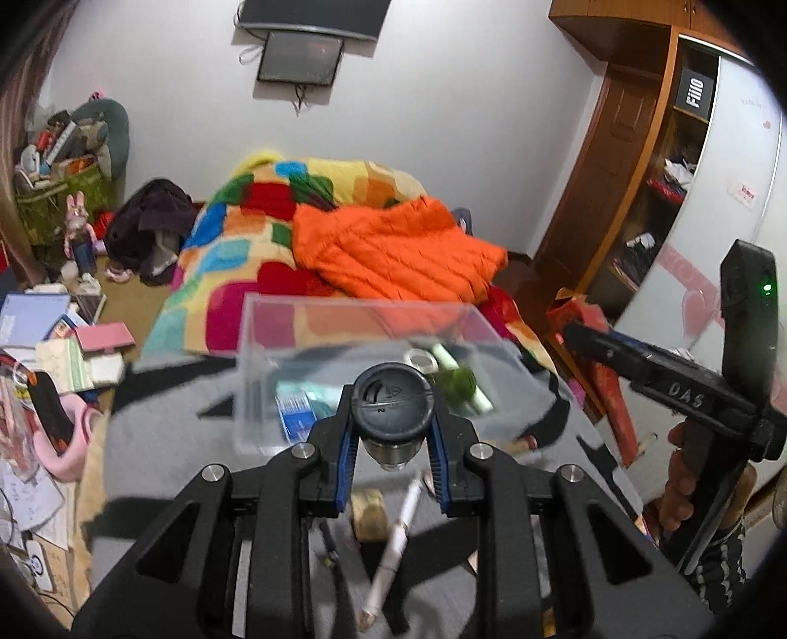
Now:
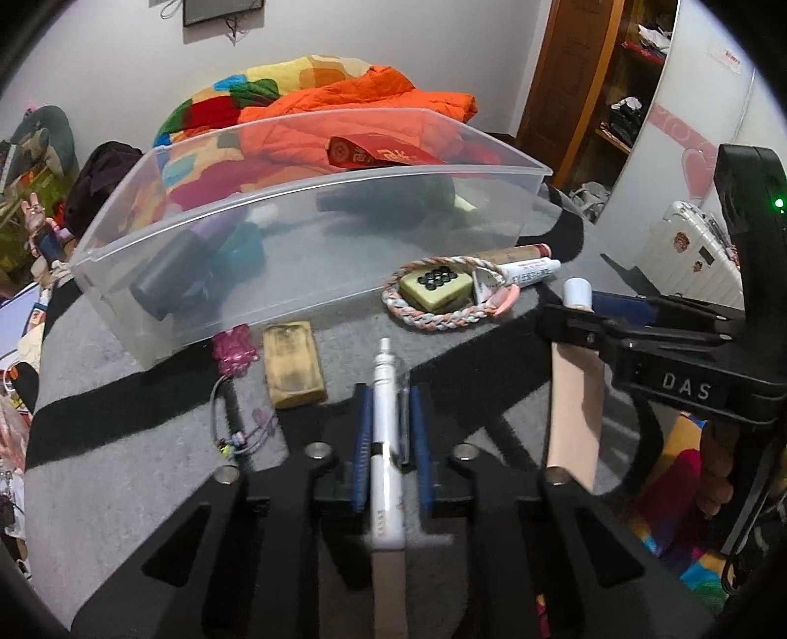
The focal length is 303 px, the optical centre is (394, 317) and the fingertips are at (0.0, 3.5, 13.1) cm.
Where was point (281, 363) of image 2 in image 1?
[365, 517]
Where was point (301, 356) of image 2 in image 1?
[377, 515]
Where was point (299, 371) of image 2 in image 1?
[376, 525]
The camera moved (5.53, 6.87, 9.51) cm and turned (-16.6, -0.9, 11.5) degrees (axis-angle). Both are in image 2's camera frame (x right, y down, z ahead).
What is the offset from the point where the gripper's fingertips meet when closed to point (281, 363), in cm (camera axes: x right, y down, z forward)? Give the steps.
Match in image 1: (365, 517)
Lens distortion: too large to triangulate
Depth by eye ≈ 12.4 cm
Right of the camera ≈ -4.9 cm
Down from the camera ≈ 2.0 cm
From the fingertips = (right, down, depth) - fingertips = (-4.9, 2.0, 12.4) - (0.0, 3.5, 13.1) = (-4.9, -1.5, -0.7) cm
Would the fingertips close on that exact spot? maybe
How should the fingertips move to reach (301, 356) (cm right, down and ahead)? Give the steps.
Match in image 1: (377, 515)
Lens distortion: too large to triangulate
Depth by eye ≈ 12.8 cm
Right of the camera ≈ -4.1 cm
Down from the camera ≈ 1.7 cm
From the fingertips = (right, down, depth) - fingertips = (-4.1, 1.7, 12.8) - (0.0, 3.5, 13.1) = (-4.1, -1.8, -0.3) cm
Would the fingertips close on that exact spot? maybe
